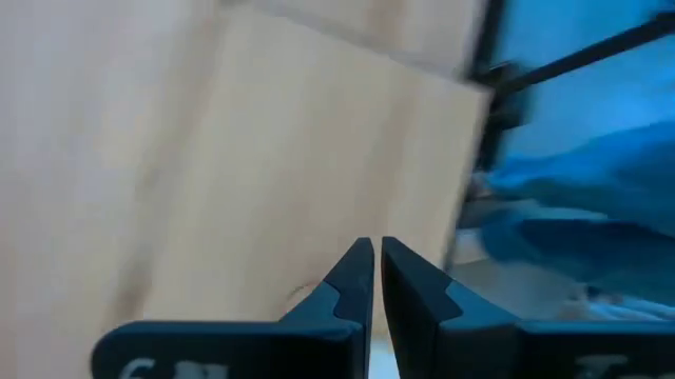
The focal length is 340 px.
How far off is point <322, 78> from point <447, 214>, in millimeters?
Looks like 135 mm.
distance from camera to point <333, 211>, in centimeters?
About 24.1 cm.
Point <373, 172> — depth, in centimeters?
It's roughly 24.5 cm from the lens.
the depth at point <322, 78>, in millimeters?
That's 235 mm.
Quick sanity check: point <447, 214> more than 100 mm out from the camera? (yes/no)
Yes
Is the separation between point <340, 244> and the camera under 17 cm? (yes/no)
No
